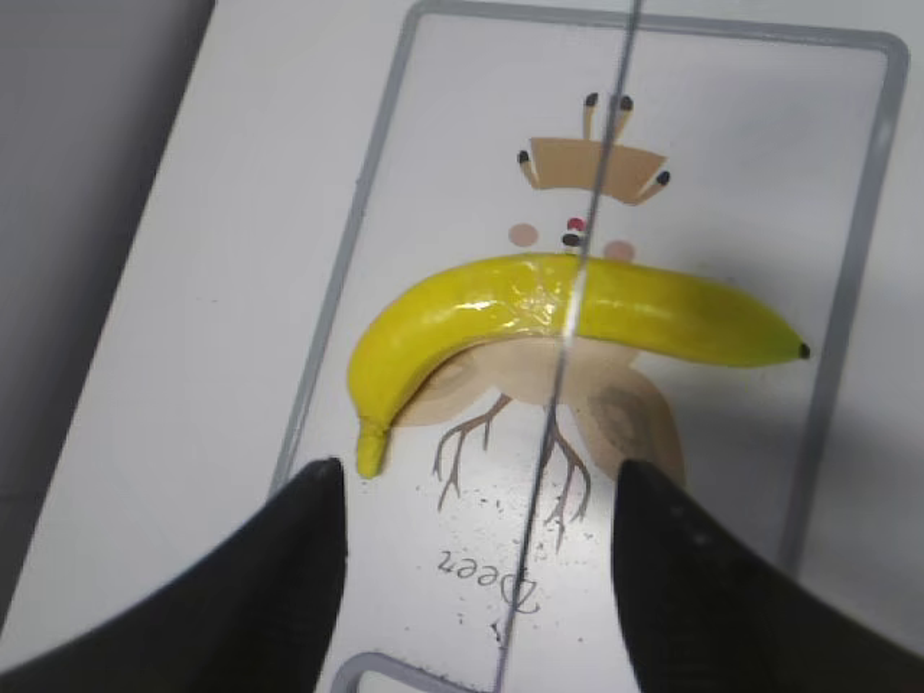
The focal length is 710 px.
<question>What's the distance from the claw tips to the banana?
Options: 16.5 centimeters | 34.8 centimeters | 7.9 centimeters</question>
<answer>16.5 centimeters</answer>
